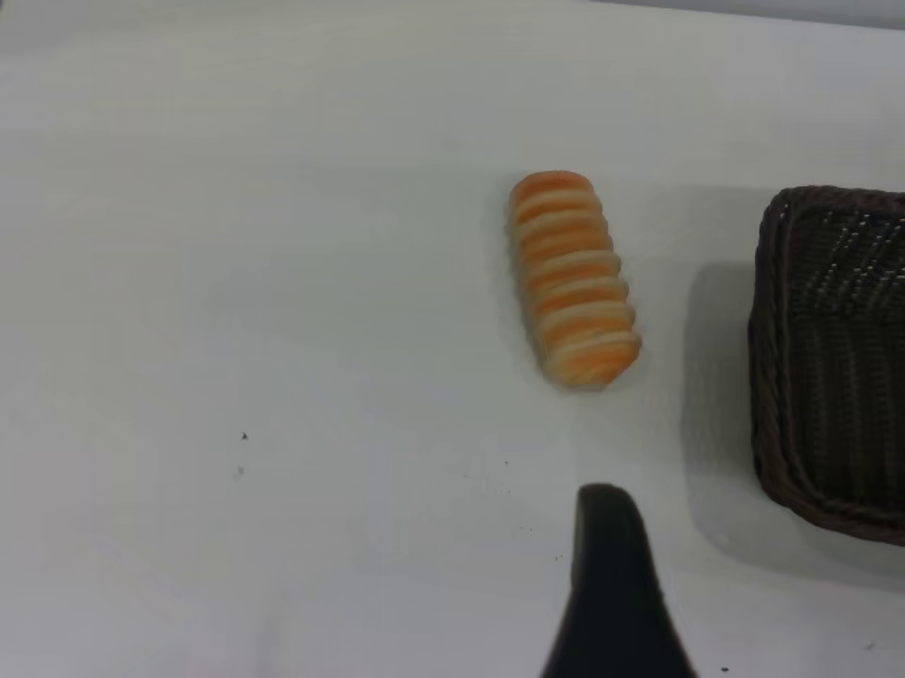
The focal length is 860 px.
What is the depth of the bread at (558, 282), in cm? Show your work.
True size ≈ 6.2 cm
Edge pixels: (522, 292), (620, 265)
Apparent size = √((620 - 522)² + (292 - 265)²) = 102 px
Depth = focal length × true size / apparent size = 860 × 6.2 / 102 = 52.3 cm
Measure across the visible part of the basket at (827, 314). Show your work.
True size ≈ 19.0 cm
Edge pixels: (826, 187), (826, 527)
Apparent size = 527 - 187 = 340 px
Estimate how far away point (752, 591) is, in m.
0.492
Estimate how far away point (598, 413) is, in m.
0.530
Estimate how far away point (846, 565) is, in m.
0.503
